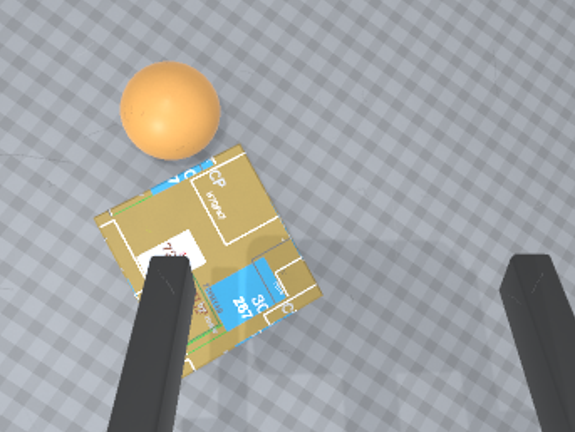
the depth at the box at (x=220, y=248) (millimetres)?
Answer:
226 mm
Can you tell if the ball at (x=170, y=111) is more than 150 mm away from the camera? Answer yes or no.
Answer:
Yes
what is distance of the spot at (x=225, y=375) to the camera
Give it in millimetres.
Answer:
248 mm
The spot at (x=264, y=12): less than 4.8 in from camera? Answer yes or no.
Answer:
No
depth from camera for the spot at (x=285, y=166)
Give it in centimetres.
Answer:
26.0 cm
